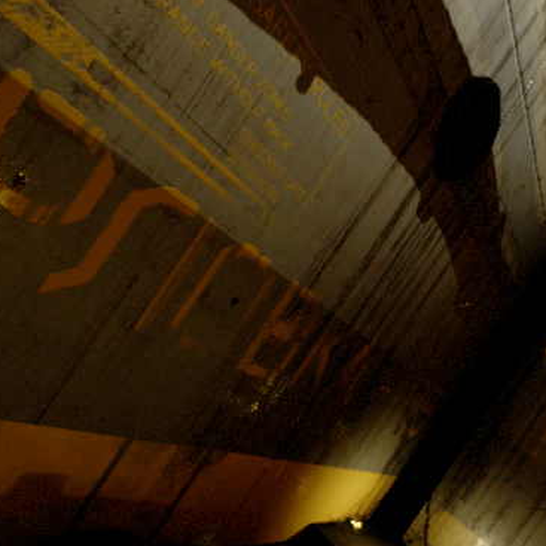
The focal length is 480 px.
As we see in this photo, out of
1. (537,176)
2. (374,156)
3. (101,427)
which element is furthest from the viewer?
(537,176)

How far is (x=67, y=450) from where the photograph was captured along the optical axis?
2773mm

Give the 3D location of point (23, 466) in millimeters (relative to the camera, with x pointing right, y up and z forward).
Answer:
(-1335, -1056, 2635)

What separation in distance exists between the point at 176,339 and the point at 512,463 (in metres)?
5.52

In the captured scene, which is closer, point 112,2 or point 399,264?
point 112,2

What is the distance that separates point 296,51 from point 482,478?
6.13 metres

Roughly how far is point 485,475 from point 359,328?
3828mm

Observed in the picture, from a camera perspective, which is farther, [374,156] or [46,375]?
[374,156]

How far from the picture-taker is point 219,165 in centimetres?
265

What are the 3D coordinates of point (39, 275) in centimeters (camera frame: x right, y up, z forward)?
(-104, -3, 229)

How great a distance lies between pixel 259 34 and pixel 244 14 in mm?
121

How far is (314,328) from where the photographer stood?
380 centimetres

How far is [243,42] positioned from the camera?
2455 millimetres

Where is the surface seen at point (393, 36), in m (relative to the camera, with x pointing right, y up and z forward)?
(0.76, 1.45, 3.05)

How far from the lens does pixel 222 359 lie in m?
3.27

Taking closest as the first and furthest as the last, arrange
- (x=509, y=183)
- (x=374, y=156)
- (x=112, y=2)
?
(x=112, y=2)
(x=374, y=156)
(x=509, y=183)

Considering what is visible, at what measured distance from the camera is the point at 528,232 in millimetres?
5884

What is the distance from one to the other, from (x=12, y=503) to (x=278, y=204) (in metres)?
2.28

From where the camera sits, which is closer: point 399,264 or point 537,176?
point 399,264

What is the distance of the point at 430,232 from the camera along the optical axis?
14.2 feet

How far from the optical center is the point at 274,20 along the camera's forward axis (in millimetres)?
2510

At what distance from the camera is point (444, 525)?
20.6 feet

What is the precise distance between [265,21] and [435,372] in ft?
15.5
